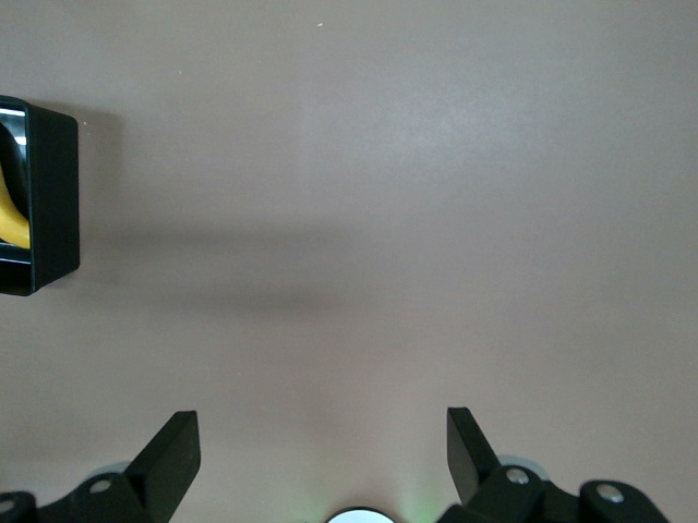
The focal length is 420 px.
How far into the scene is point x=446, y=257, counting from the camera?
a. 15.3 cm
b. 60.6 cm
c. 24.2 cm
d. 38.3 cm
-> b. 60.6 cm
How far into the scene is point x=648, y=377, counting from the camera?
a. 108.9 cm
b. 63.4 cm
-> b. 63.4 cm
How far into the scene is point x=642, y=447, counting from the camera?
a. 93.4 cm
b. 132.2 cm
c. 187.0 cm
d. 66.1 cm
-> d. 66.1 cm
How far into the scene is point x=310, y=78, counting from the camera?
a. 36.8 cm
b. 85.0 cm
c. 55.9 cm
-> c. 55.9 cm
How far into the scene is point x=525, y=449, counting from the camera?
a. 218.6 cm
b. 121.1 cm
c. 67.0 cm
-> c. 67.0 cm
How far into the scene is point x=21, y=272, counting from the camera?
a. 59.7 cm
b. 27.9 cm
-> a. 59.7 cm
